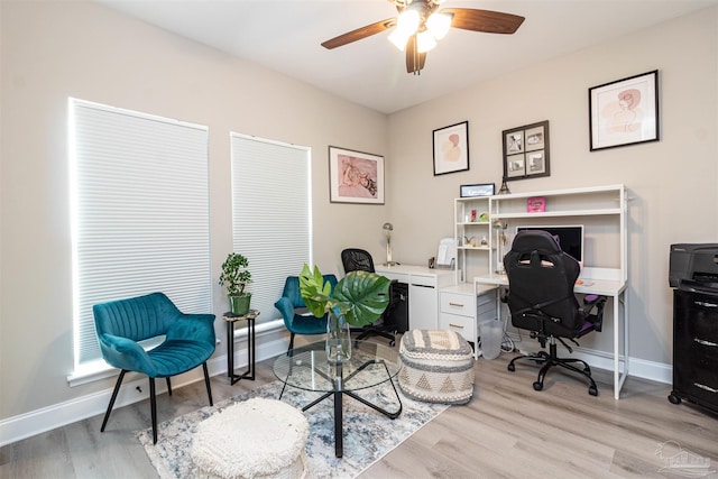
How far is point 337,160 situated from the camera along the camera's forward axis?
397cm

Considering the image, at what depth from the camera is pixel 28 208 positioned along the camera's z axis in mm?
2094

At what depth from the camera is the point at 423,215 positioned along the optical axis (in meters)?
4.26

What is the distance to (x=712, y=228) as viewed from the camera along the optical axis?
245 cm

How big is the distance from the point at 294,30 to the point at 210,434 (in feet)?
9.18

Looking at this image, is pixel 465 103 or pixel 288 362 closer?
pixel 288 362

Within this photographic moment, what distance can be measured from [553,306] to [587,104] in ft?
6.14

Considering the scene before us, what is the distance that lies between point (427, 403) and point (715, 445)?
5.23 feet

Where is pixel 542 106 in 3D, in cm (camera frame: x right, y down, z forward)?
(179, -130, 326)

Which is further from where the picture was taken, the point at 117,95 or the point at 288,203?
the point at 288,203

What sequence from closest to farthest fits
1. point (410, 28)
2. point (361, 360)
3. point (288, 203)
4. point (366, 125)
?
point (410, 28) → point (361, 360) → point (288, 203) → point (366, 125)

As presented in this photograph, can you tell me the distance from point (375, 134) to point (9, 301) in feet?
12.5

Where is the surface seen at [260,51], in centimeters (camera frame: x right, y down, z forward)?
(-88, -168, 298)

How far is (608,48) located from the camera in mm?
2861

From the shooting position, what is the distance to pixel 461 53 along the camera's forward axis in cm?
303

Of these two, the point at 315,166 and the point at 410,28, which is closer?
the point at 410,28

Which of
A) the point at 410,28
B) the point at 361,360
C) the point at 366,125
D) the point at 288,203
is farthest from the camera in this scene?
the point at 366,125

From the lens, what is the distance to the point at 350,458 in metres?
1.83

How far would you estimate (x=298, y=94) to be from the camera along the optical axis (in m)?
3.58

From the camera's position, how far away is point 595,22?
261 centimetres

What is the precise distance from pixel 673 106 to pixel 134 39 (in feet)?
13.6

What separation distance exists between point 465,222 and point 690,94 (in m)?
1.98

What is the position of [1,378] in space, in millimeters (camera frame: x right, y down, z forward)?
(-2146, 835, 2008)
